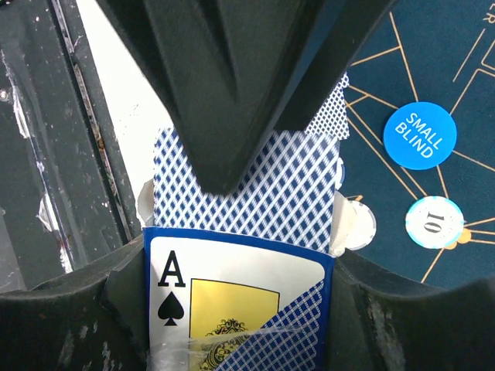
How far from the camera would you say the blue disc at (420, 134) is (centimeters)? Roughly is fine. I'd say 22cm.
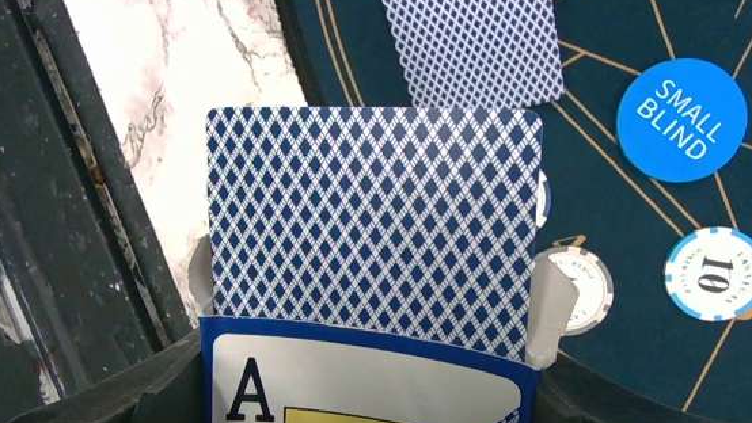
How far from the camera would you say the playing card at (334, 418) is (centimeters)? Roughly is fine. I'd say 10cm.
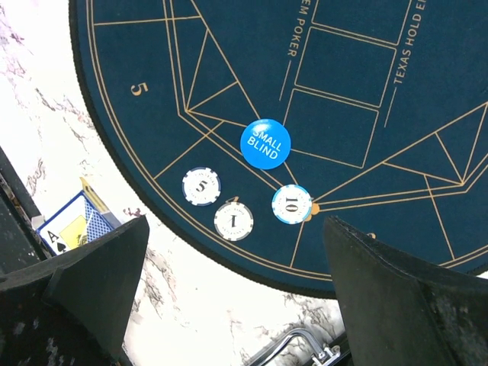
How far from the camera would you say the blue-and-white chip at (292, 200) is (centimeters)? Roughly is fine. I'd say 30cm.
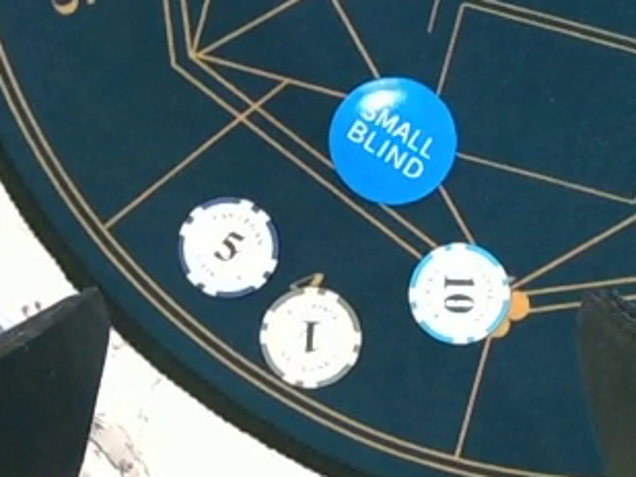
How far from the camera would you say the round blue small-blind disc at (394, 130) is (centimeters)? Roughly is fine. I'd say 32cm.
